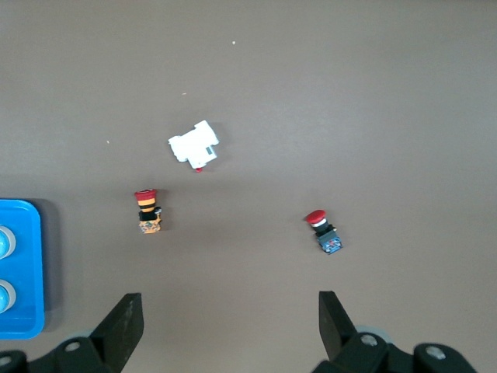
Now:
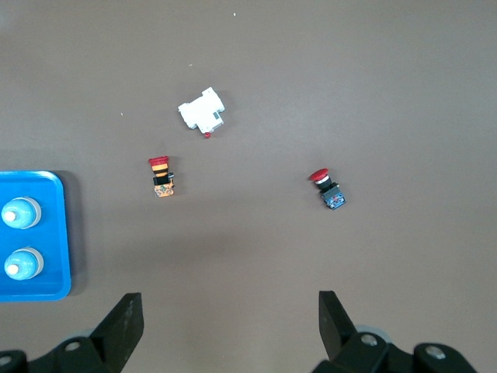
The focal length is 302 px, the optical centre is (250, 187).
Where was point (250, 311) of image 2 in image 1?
[236, 355]
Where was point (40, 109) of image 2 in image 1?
[19, 132]
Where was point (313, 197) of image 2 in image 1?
[308, 239]
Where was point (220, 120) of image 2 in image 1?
[213, 156]
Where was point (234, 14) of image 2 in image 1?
[234, 42]
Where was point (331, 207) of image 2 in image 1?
[327, 251]
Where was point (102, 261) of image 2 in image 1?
[80, 297]
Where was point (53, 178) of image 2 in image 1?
[30, 208]
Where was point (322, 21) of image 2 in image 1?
[326, 55]
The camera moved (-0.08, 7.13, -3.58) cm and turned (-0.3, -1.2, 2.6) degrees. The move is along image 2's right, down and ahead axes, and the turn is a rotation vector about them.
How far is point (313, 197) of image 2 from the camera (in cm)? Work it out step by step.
In image 1: (308, 239)
Lens distortion: small
With the camera's turn undone = (308, 239) rotated by (0.3, 1.2, -2.6) degrees = (317, 235)
Shift in y = 235 − 197 = 38 px
Pixels from centre = 235 − 187 = 48 px
Depth = (focal length × move down − pixels from centre × move ahead) / shift = (302 × 7.13 − 48 × (-3.58)) / 38 = (2153.26 − (-171.84)) / 38 = 2325.1 / 38 = 61.2 cm
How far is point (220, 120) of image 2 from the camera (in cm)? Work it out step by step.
In image 1: (213, 156)
Lens distortion: small
With the camera's turn undone = (213, 156) rotated by (0.3, 1.2, -2.6) degrees = (218, 156)
Shift in y = 156 − 120 = 36 px
Pixels from centre = 156 − 187 = -31 px
Depth = (focal length × move down − pixels from centre × move ahead) / shift = (302 × 7.13 − (-31) × (-3.58)) / 36 = (2153.26 − 110.98) / 36 = 2042.28 / 36 = 56.7 cm
